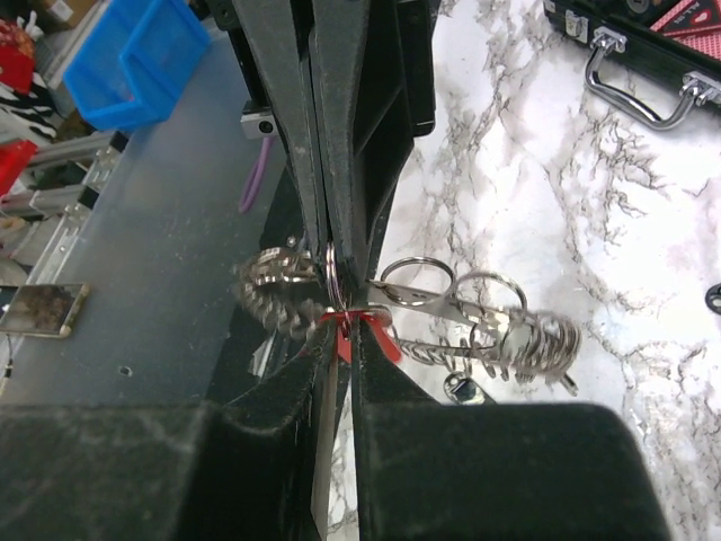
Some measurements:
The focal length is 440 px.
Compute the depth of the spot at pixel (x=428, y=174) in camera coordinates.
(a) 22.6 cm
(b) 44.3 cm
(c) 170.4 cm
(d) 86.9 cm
(b) 44.3 cm
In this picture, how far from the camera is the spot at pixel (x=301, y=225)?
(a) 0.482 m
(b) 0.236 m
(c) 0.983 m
(a) 0.482 m
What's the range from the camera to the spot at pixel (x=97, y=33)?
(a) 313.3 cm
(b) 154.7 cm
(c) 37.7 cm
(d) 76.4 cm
(d) 76.4 cm
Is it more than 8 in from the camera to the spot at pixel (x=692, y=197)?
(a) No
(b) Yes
(b) Yes
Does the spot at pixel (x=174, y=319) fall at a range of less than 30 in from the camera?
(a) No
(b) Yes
(b) Yes
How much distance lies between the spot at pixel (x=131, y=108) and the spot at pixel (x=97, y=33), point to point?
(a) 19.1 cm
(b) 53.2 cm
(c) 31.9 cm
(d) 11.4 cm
(a) 19.1 cm
